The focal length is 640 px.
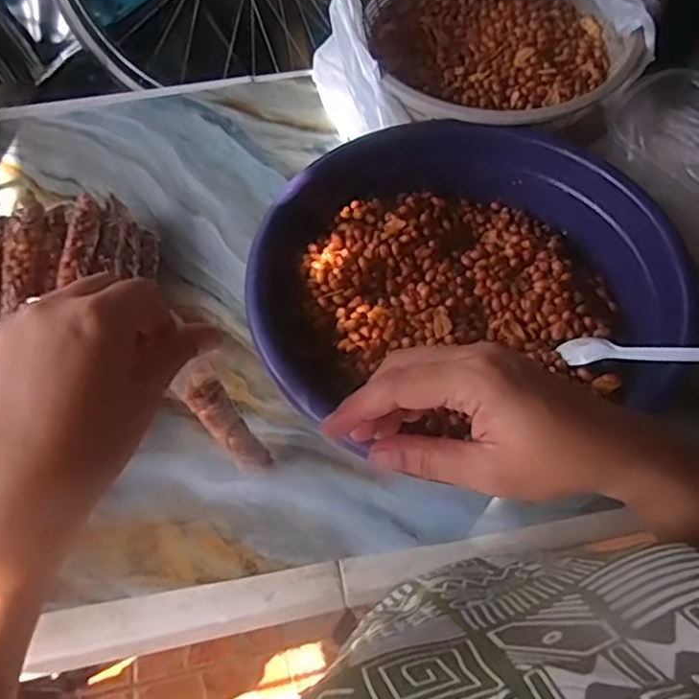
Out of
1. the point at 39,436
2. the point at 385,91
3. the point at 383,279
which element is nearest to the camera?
the point at 39,436

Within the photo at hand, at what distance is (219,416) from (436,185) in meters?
0.335

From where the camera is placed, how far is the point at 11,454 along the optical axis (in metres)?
0.240

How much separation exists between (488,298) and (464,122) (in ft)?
0.574

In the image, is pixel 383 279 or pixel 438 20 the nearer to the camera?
pixel 383 279

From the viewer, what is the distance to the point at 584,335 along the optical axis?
51.9 centimetres

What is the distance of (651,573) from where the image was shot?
0.271 metres

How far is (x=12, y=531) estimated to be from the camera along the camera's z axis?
0.236 meters

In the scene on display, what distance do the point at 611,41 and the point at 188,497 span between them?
621 millimetres

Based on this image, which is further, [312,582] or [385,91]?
[385,91]

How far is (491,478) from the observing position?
0.973 feet

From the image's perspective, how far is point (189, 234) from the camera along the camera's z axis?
25.97 inches

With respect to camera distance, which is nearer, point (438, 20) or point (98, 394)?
point (98, 394)

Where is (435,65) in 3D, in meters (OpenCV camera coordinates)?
(0.090, -0.294, 0.650)

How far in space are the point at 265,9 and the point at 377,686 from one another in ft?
2.923

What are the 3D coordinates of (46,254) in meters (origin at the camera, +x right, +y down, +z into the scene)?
(-0.270, -0.085, 0.574)

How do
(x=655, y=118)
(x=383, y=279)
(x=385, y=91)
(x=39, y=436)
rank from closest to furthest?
(x=39, y=436) < (x=383, y=279) < (x=385, y=91) < (x=655, y=118)

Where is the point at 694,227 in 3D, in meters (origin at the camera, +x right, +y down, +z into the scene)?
(0.332, -0.117, 0.600)

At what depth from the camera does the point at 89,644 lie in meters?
0.463

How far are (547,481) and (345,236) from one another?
0.317 m

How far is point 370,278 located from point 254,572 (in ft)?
0.824

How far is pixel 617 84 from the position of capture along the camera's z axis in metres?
0.615

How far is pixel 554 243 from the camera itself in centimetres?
57.0
